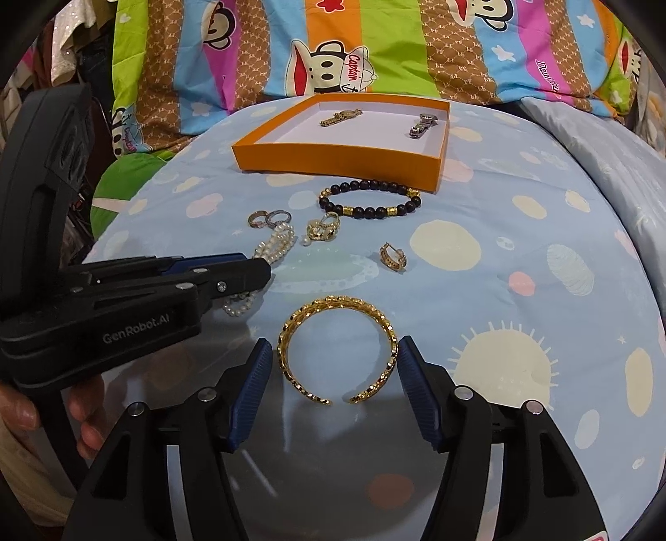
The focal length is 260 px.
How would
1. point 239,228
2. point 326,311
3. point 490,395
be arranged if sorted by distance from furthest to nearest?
point 239,228, point 326,311, point 490,395

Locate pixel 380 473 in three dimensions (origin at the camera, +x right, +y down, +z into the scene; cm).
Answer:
(2.0, 8.5, 8.9)

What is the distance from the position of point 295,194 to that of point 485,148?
227 mm

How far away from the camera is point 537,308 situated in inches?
4.73

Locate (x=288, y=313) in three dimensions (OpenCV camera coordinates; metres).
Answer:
(-0.026, 0.019, 0.144)

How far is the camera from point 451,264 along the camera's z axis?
5.79 inches

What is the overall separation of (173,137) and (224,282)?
2.224 ft

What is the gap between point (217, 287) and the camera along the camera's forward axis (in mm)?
116

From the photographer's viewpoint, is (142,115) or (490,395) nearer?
(490,395)

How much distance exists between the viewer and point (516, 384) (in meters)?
0.100

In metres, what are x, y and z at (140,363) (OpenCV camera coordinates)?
(-0.134, 0.057, 0.134)

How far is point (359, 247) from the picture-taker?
0.165 m

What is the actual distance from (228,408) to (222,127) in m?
0.501

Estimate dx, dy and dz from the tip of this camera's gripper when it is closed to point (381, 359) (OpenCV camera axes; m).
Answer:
(0.022, 0.002, -0.008)

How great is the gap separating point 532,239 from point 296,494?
219mm

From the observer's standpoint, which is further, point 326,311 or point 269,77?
point 269,77

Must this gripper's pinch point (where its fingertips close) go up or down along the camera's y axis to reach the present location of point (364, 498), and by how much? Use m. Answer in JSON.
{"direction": "down", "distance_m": 0.059}

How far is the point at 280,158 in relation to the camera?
0.720 ft

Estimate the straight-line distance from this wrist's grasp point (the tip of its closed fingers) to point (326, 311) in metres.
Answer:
0.023

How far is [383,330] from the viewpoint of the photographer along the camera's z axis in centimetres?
13.0

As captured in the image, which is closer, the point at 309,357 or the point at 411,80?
the point at 309,357

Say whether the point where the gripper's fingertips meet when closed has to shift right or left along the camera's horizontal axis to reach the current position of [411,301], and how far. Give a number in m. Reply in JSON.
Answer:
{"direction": "right", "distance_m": 0.041}

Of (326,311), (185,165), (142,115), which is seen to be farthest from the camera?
(142,115)

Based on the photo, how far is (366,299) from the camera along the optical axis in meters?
0.141

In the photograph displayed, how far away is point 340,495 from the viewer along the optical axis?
85mm

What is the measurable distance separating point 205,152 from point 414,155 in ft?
1.034

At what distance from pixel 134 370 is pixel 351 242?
7.03 inches
